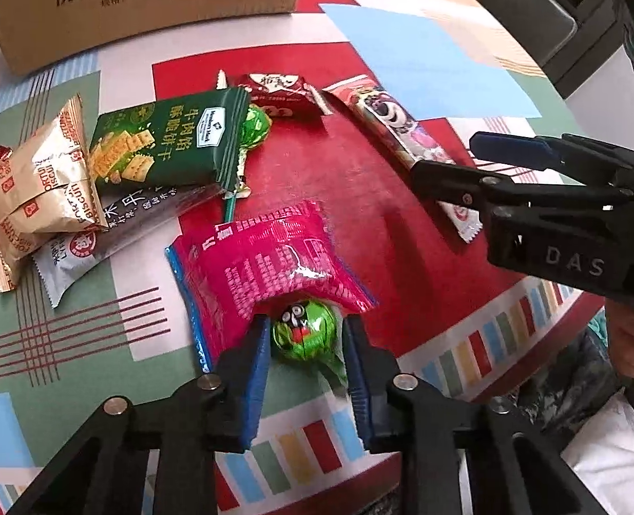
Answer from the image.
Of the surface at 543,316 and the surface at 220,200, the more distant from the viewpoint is the surface at 543,316.
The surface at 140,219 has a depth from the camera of 12 centimeters.
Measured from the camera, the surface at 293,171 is 16 centimeters away.
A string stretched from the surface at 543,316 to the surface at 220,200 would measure 21 centimeters.
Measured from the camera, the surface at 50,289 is 10 centimeters away.
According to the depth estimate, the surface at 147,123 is 12 centimeters from the camera.
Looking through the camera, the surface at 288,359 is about 13 centimeters away.
